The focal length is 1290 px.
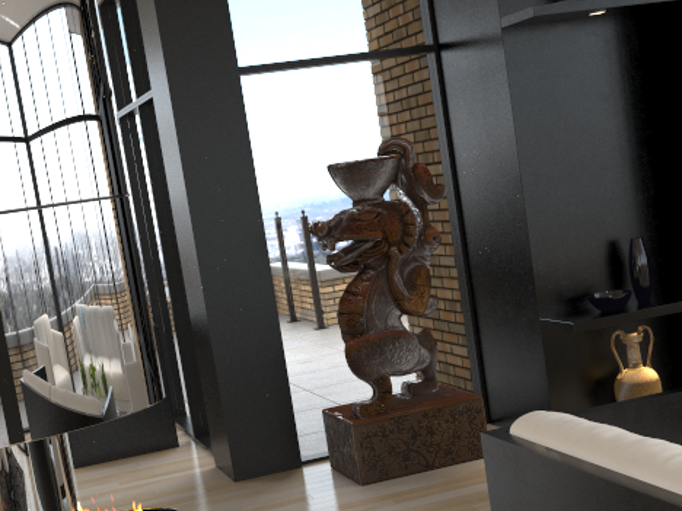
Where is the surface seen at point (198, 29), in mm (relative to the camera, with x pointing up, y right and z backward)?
(1091, -687, -6375)

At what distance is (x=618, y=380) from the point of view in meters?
6.05

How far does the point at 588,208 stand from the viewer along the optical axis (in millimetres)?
6184

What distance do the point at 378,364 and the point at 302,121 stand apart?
54.6 inches

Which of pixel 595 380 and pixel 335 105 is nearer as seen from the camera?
pixel 595 380

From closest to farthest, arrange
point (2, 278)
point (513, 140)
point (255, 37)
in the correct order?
1. point (2, 278)
2. point (513, 140)
3. point (255, 37)

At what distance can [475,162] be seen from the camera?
21.5 feet

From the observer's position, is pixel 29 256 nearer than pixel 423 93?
Yes

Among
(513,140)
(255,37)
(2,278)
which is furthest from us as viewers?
(255,37)

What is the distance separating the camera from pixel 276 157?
21.7ft

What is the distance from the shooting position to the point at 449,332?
6912 millimetres

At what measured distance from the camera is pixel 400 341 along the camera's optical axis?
6.10m

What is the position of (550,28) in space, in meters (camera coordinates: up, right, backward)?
(1.06, 0.98, -6.10)

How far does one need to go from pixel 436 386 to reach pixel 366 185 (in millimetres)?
1105

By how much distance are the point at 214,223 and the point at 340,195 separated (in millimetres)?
707

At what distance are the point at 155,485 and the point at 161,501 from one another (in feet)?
1.26

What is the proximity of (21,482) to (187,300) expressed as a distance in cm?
400

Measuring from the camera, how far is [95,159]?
3.53 m

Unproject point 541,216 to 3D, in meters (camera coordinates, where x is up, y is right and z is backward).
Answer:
(0.19, 0.95, -6.11)

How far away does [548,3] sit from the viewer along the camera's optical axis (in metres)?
6.10

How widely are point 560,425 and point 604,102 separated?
11.3 ft

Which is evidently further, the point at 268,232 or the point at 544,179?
the point at 268,232

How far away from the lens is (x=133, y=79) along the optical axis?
25.0 ft
